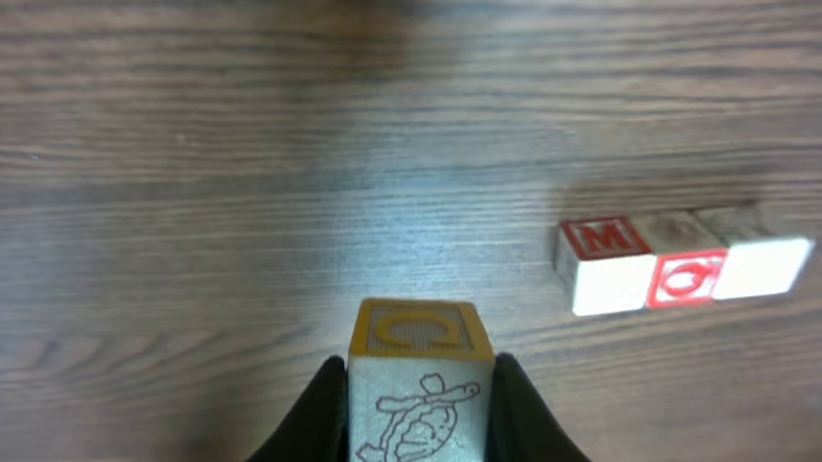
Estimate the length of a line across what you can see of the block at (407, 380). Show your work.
Physical size ~ 2.8 cm
Edges: (349, 380), (491, 380)
Size in the image = 491 - 349 = 142 px
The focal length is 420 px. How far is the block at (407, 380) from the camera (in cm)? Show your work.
Distance from the camera = focal length * physical size / size in the image = 420 * 2.8 / 142 = 8.3 cm
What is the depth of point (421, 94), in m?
0.158
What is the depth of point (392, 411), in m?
0.083
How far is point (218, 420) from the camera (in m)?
0.273
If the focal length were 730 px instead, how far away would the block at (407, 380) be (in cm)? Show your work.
Distance from the camera = focal length * physical size / size in the image = 730 * 2.8 / 142 = 14.4 cm
